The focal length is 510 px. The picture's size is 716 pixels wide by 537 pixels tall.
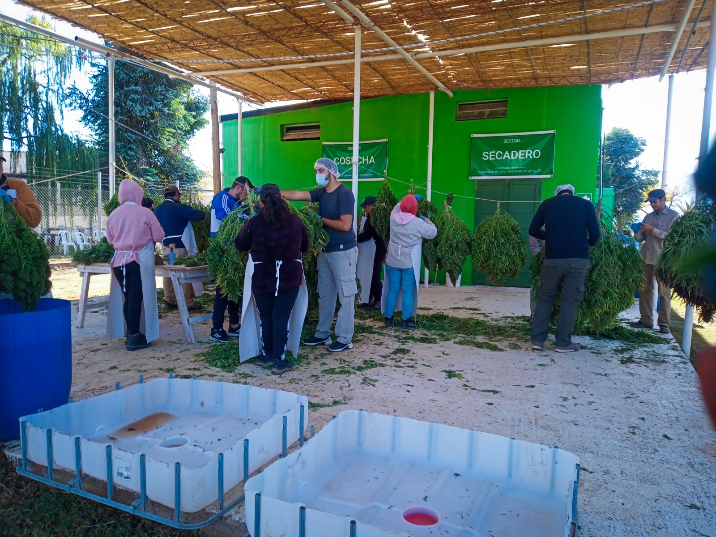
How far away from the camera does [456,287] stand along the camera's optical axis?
11297 millimetres

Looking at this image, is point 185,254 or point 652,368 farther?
point 185,254

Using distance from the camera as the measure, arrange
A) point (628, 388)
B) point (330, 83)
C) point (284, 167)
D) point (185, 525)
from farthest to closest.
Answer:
1. point (284, 167)
2. point (330, 83)
3. point (628, 388)
4. point (185, 525)

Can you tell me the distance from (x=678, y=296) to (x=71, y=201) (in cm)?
1703

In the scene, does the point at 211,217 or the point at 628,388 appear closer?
the point at 628,388

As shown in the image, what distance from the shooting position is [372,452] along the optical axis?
3131 mm

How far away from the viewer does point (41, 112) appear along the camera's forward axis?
1908 cm

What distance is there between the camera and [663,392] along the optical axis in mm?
4629

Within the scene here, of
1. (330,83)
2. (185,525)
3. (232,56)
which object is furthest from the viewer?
(330,83)

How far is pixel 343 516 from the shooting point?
212cm

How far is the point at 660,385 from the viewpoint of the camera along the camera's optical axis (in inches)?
190

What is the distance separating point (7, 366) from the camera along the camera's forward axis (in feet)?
10.5

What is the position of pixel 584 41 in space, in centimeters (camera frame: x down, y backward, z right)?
(-368, -828, 367)

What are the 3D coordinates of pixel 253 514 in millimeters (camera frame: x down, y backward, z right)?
(1058, -2197, -452)

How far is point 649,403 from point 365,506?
3002 mm

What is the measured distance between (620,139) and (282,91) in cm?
2728

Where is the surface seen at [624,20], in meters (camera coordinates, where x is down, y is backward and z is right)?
(-3.71, -7.65, 3.99)

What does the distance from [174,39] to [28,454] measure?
7875mm

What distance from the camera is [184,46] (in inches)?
359

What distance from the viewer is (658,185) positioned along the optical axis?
8000mm

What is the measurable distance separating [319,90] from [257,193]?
7.11 meters

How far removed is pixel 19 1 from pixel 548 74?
9.00 metres

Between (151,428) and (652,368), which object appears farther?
(652,368)
